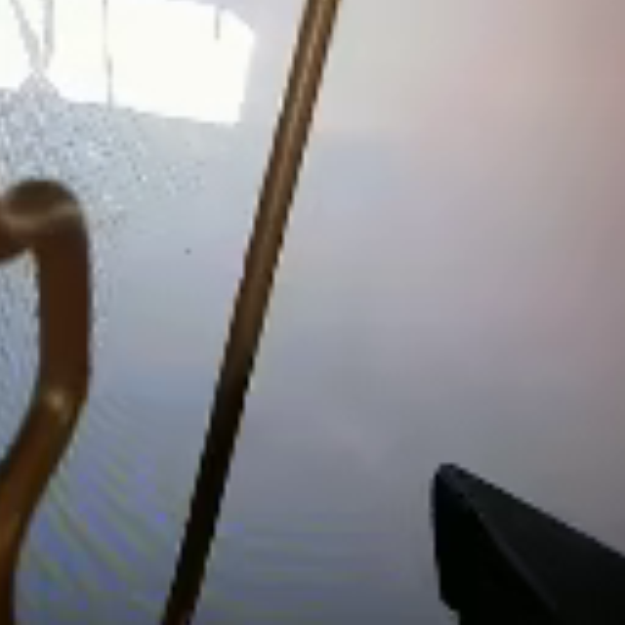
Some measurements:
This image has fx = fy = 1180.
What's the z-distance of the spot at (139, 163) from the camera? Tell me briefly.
In camera coordinates, the spot at (139, 163) has a depth of 6.8 inches.
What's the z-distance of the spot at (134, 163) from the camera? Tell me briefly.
In camera coordinates, the spot at (134, 163) has a depth of 6.8 inches.
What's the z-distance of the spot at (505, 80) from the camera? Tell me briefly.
In camera coordinates, the spot at (505, 80) has a depth of 7.1 inches.
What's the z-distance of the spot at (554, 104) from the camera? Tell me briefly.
In camera coordinates, the spot at (554, 104) has a depth of 7.3 inches.
